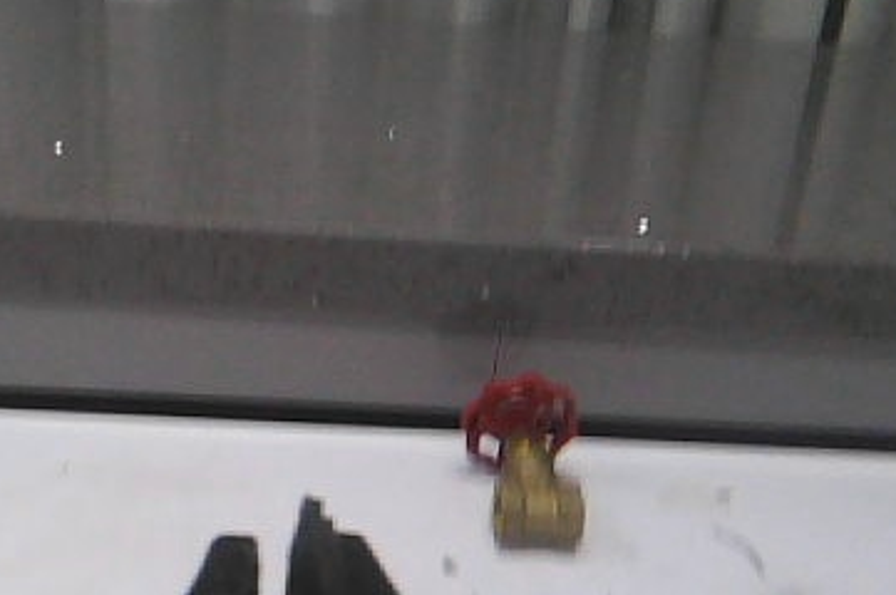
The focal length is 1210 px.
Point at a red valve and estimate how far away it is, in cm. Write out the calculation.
Pixel: (527, 405)
Edge pixels: (462, 427), (577, 407)
Size in the image = √((577 - 462)² + (427 - 407)²) = 117 px
Physical size ≈ 5.1 cm
Distance = focal length × physical size / size in the image = 1210 × 5.1 / 117 = 52.7 cm
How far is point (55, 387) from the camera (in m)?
0.58
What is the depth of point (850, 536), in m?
0.52
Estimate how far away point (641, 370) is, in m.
0.58
